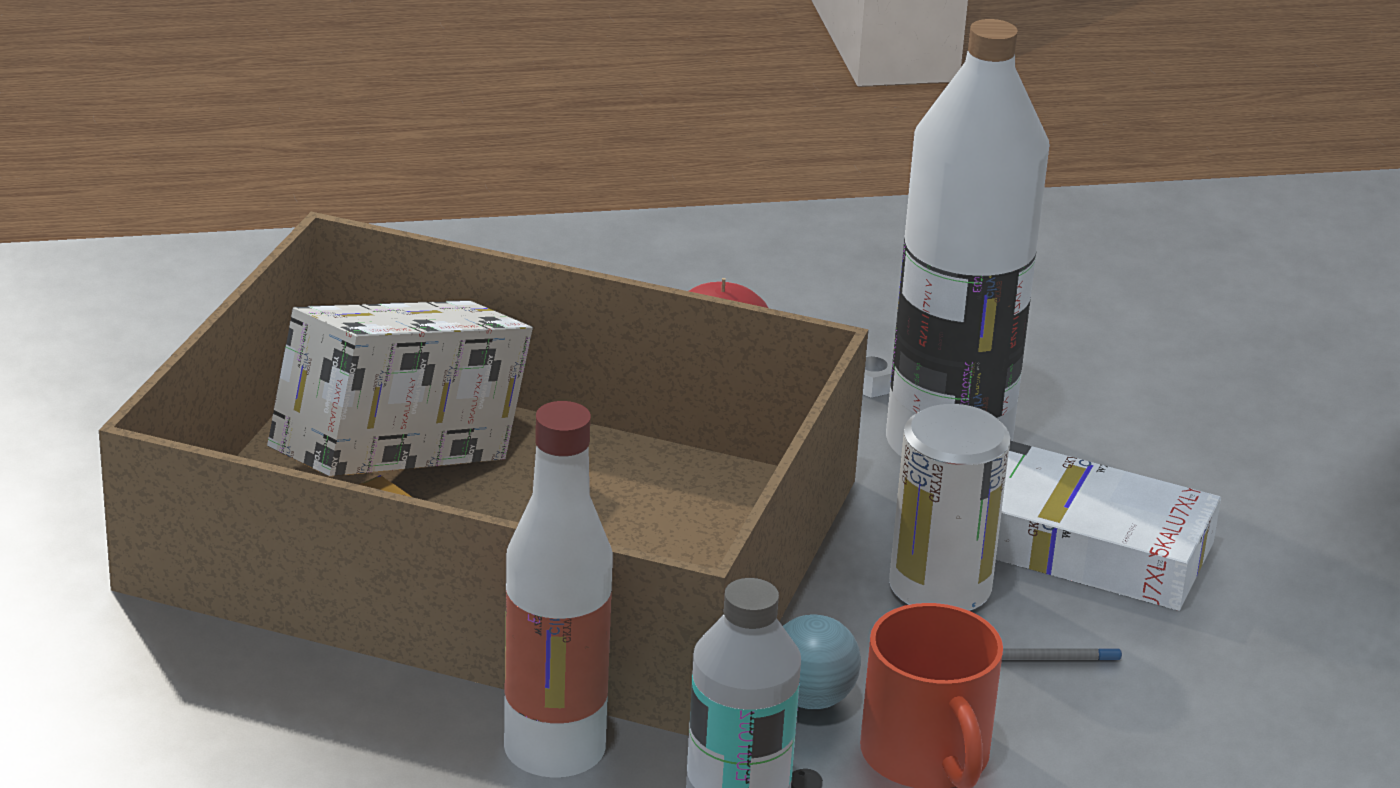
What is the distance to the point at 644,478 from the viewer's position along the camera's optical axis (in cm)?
196.1

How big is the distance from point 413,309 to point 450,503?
13.0cm

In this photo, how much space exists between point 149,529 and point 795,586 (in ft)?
1.335

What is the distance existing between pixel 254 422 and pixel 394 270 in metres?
0.142

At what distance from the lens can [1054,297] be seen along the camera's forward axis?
7.213 feet

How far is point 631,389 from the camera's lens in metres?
1.990

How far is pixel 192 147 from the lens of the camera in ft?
14.033

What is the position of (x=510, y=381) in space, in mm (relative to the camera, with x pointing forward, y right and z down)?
(1942, -126, -8)

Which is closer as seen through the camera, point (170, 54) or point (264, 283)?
point (264, 283)

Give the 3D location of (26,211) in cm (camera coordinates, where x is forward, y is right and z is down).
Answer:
(409.3, -94.4, -25.6)

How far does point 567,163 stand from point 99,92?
73.3cm

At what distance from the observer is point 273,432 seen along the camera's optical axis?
1.869m

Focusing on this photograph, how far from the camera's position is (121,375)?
6.711 feet

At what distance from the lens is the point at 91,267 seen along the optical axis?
217.0 cm

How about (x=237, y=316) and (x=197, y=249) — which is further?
(x=197, y=249)

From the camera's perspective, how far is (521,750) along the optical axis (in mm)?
1696

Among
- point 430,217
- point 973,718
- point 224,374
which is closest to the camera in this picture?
point 973,718
